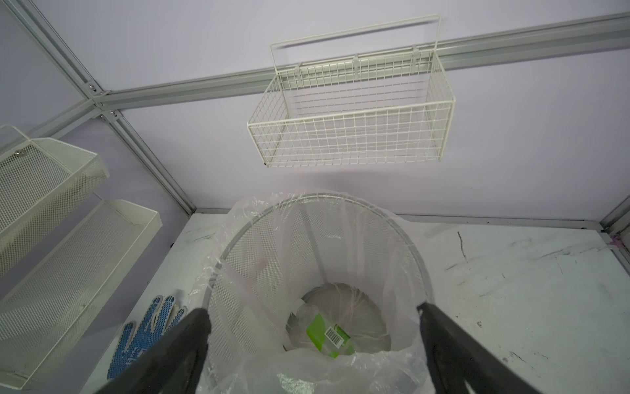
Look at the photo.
the spot at pixel (x=424, y=194) depth = 573 mm
the spot at pixel (x=318, y=288) distance to camera = 513 mm
estimated depth of the spot at pixel (x=535, y=187) = 495 mm
